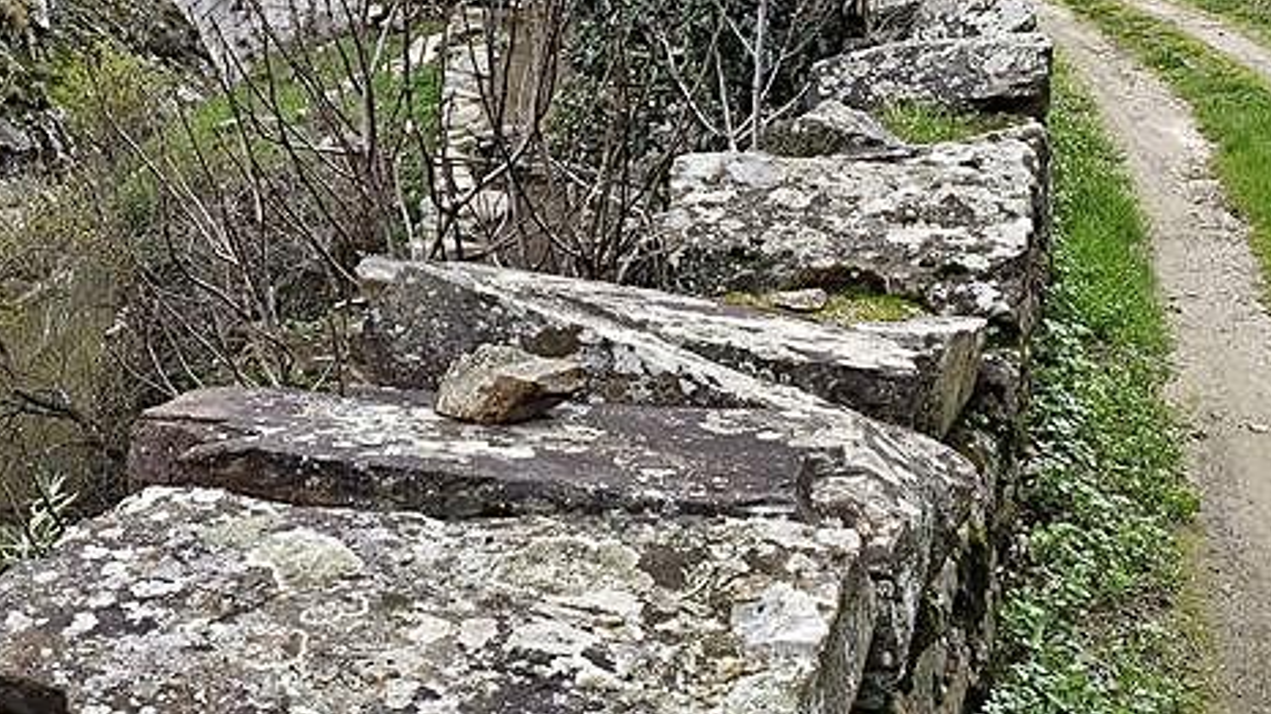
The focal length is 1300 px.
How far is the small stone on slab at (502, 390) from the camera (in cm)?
273.6
